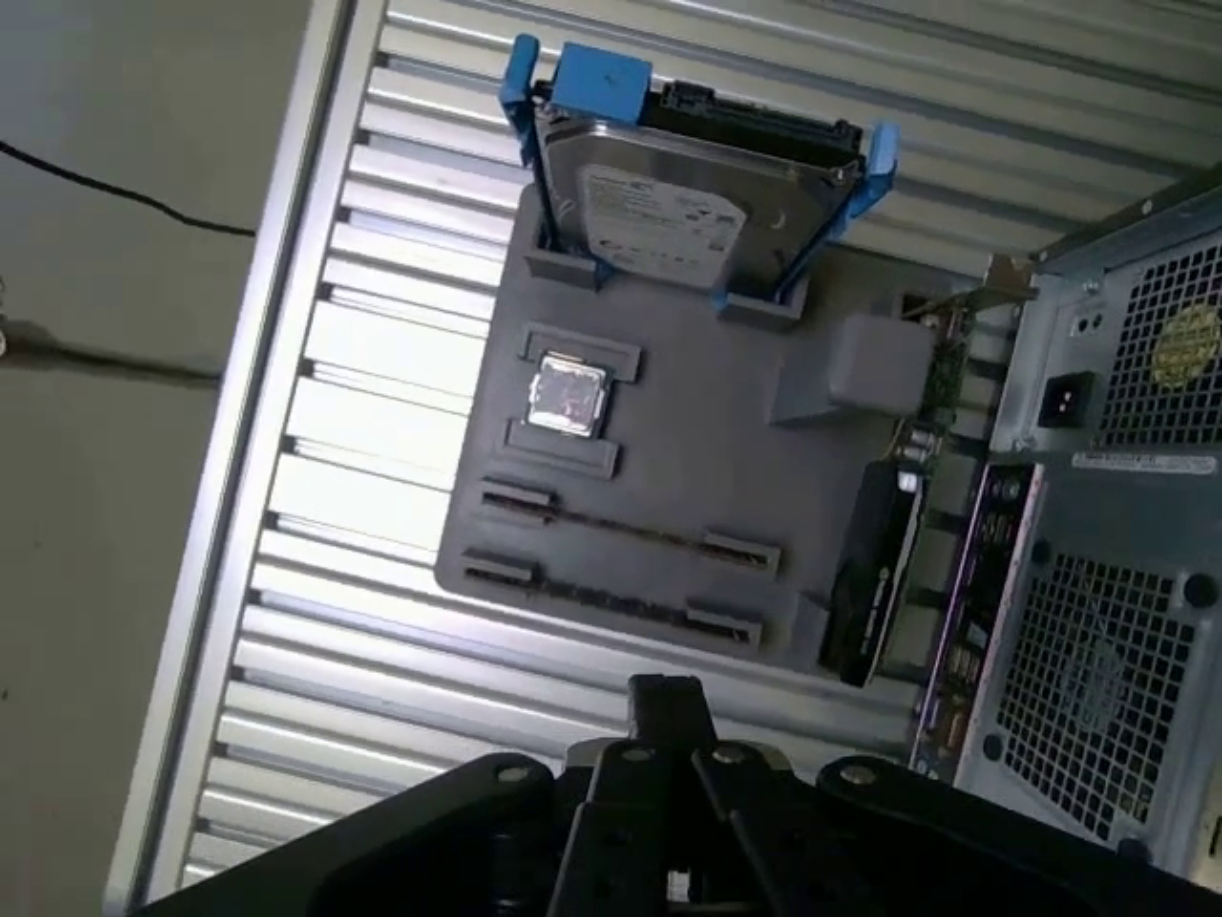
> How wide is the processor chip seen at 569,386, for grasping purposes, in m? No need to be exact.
0.04 m
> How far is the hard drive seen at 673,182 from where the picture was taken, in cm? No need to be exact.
25 cm
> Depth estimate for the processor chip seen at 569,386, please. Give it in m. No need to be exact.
0.36 m
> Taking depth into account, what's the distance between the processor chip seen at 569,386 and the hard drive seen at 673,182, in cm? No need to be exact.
13 cm
